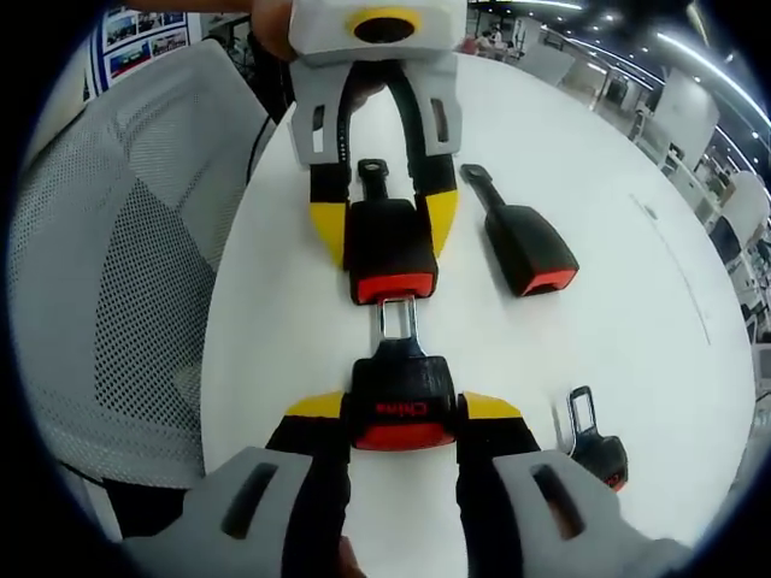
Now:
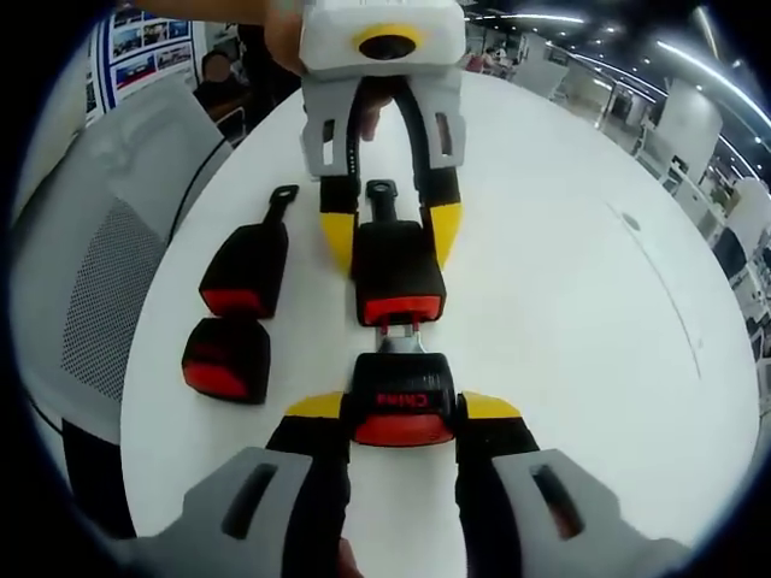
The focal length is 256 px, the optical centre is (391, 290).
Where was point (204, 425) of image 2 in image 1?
hidden
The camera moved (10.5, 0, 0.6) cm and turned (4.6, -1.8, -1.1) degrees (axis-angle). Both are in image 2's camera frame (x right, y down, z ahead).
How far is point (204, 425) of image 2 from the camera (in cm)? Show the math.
Match in image 1: hidden, so can't triangulate
Estimated depth ~ 10.8 cm
